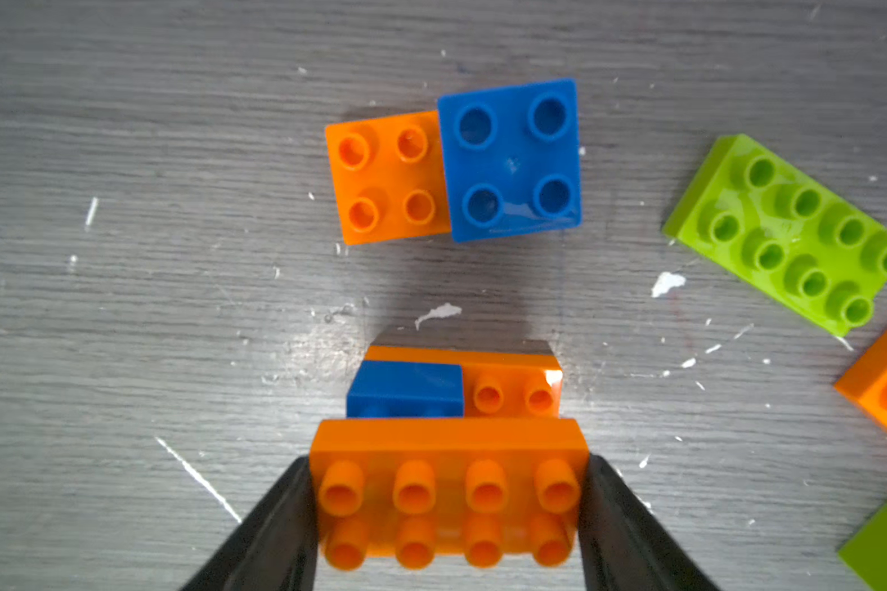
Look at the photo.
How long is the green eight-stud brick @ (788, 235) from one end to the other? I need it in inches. 2.5 in.
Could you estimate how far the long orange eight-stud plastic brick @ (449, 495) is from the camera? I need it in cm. 8.4 cm.
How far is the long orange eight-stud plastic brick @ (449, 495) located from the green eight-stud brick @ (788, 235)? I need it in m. 0.113 m.
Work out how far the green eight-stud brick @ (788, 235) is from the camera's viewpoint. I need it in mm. 107 mm.
